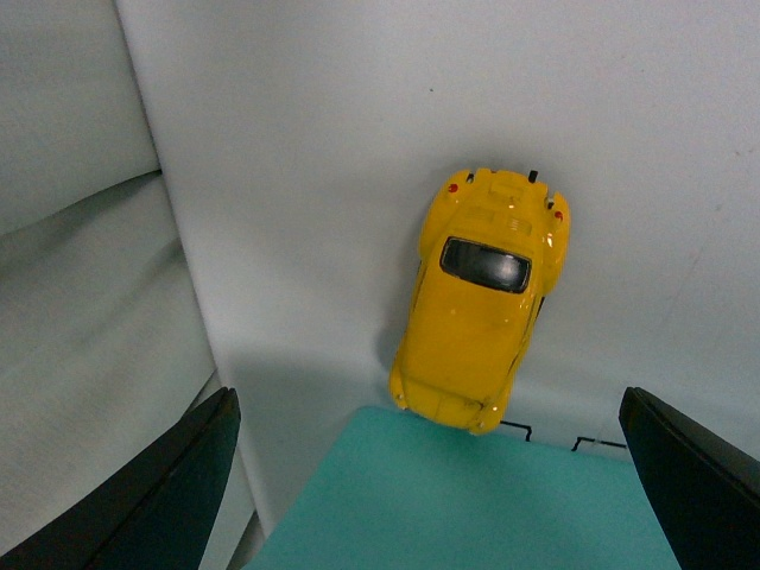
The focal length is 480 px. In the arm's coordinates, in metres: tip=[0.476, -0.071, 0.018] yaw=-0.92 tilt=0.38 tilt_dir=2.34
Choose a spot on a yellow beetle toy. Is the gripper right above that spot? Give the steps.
Yellow beetle toy: at (481, 303)
Spot straight below the gripper: (470, 282)
Error right in the picture ≈ 0.004 m
Error up in the picture ≈ -0.006 m
Picture right, in the arm's axes = (cos(yaw), sin(yaw)) = (cos(-0.92), sin(-0.92)) = (0.606, -0.796)
Picture up, in the arm's axes = (-sin(yaw), cos(yaw)) = (0.796, 0.606)
Move = error right * picture right + error up * picture up = 0.004 * (0.606, -0.796) + (-0.006) * (0.796, 0.606) = (-0.002, -0.007) m
New position = tip + move = (0.476, -0.071) + (-0.002, -0.007) = (0.474, -0.078) m
Distance to move = sqrt((-0.002)^2 + (-0.007)^2) = 0.007 m
Lined up (within 0.02 m)? 0.007 < 0.02, so yes
